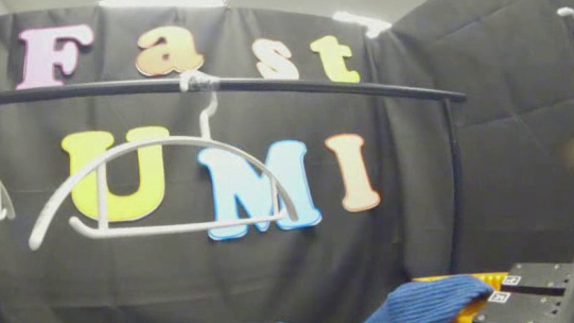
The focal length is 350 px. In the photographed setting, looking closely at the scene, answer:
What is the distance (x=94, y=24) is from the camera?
103.9 cm

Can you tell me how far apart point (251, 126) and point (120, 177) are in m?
0.442

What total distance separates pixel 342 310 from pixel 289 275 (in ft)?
0.731

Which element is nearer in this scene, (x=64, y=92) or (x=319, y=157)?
(x=64, y=92)

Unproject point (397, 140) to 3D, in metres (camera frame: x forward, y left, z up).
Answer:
(1.104, -0.381, 0.077)

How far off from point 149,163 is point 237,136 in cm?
28.4

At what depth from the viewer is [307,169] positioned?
103.7 centimetres

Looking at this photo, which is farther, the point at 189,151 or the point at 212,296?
the point at 189,151

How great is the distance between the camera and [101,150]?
903 mm

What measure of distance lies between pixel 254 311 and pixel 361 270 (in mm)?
355

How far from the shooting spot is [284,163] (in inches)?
39.53

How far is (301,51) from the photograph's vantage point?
1124 mm

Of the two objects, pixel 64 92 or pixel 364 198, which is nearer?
pixel 64 92

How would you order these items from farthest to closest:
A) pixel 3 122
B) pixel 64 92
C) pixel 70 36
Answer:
pixel 70 36
pixel 3 122
pixel 64 92

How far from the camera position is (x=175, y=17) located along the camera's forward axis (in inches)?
46.16

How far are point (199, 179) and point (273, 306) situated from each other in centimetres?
47.3

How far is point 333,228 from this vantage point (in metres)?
1.000

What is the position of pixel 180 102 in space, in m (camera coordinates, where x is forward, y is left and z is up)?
(1.061, 0.340, 0.223)

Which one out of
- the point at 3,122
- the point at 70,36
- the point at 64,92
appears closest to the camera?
the point at 64,92

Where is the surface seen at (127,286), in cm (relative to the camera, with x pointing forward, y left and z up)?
(76.3, 39.3, -38.0)

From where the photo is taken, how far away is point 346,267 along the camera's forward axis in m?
0.977

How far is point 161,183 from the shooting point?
0.934 meters

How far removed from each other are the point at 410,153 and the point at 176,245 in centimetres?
80.9
